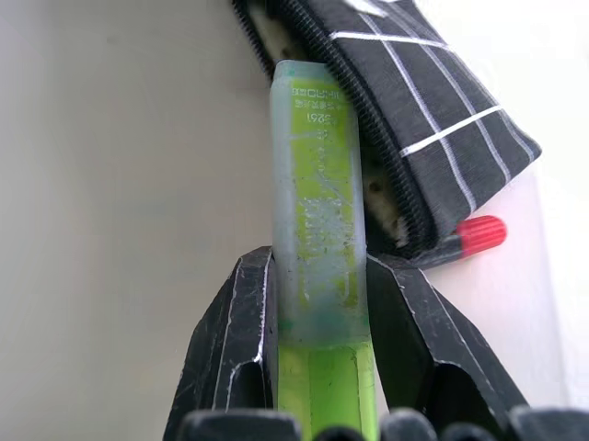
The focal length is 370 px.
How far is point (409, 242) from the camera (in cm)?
10.5
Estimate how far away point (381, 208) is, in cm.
10.9
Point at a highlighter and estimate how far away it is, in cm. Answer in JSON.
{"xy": [317, 220], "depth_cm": 9.3}
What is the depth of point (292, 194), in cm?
9.4
